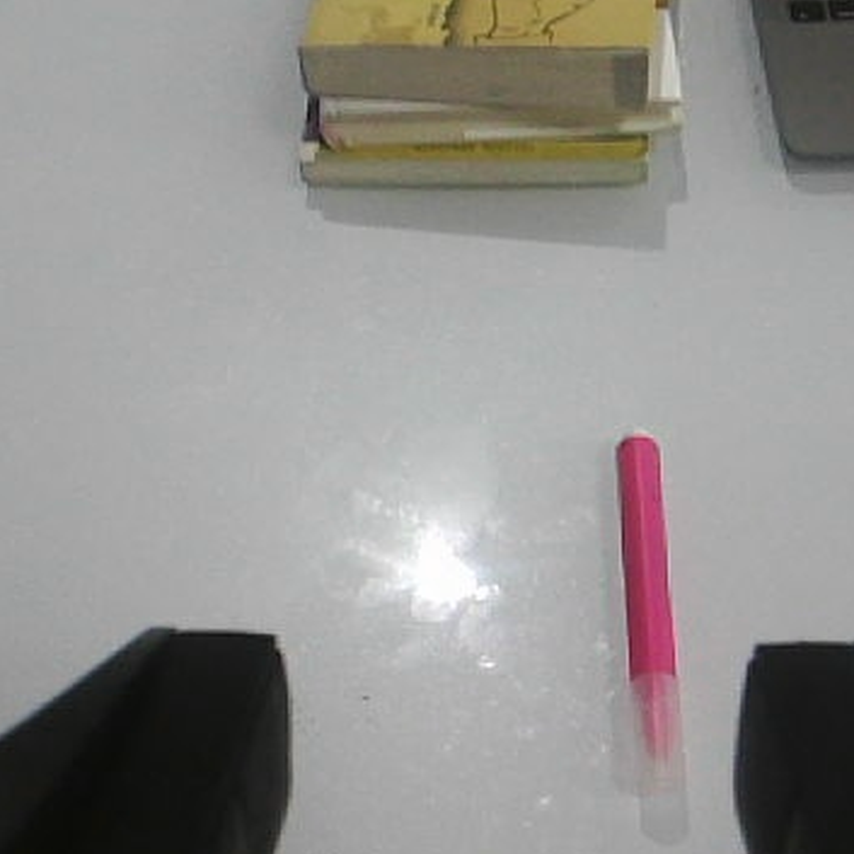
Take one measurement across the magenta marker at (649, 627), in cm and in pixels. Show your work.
Real span ≈ 12.5 cm
Endpoints: (637, 436), (661, 793)
Span in pixels = √((661 - 637)² + (793 - 436)²) = 358 px
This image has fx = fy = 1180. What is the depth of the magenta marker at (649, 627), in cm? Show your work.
Distance = focal length · real span / span in pixels = 1180 · 12.5 / 358 = 41.2 cm
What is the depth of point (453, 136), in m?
0.518
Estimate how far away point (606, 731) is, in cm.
38.3
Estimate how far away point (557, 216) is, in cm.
51.9
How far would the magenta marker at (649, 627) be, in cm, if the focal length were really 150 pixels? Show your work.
Distance = focal length · real span / span in pixels = 150 · 12.5 / 358 = 5.2 cm
